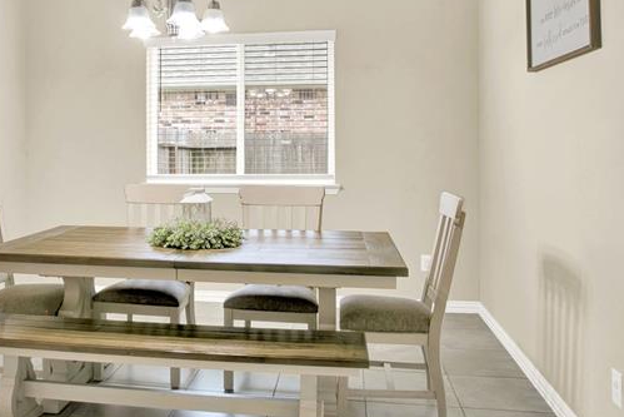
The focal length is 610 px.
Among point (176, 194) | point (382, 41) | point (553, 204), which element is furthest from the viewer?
point (382, 41)

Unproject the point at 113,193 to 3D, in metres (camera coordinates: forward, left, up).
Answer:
(4.58, 1.56, 0.12)

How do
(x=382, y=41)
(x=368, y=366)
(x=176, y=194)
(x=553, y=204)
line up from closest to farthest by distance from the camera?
(x=368, y=366) < (x=553, y=204) < (x=176, y=194) < (x=382, y=41)

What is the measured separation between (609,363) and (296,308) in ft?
4.17

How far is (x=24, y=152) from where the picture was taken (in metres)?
4.55

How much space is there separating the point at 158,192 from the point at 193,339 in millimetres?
1449

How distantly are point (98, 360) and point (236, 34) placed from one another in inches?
112

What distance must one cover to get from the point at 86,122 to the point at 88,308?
211 cm

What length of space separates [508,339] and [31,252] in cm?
271

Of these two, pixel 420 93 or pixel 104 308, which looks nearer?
pixel 104 308

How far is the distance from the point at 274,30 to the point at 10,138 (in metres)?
2.17

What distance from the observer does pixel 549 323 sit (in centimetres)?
303

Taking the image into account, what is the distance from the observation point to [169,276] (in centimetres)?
250

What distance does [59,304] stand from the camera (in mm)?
2870

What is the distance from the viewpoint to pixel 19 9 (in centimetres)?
436

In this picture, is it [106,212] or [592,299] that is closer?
[592,299]

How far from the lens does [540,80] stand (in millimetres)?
3071

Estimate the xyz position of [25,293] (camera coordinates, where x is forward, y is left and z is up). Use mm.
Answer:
(2863, 1414, -420)

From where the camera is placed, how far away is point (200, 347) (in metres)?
2.33

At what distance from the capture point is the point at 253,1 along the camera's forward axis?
14.4ft

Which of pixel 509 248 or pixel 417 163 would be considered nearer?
pixel 509 248

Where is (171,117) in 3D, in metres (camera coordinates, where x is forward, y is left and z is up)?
(4.58, 1.10, 0.71)

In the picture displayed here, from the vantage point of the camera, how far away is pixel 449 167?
14.7 feet
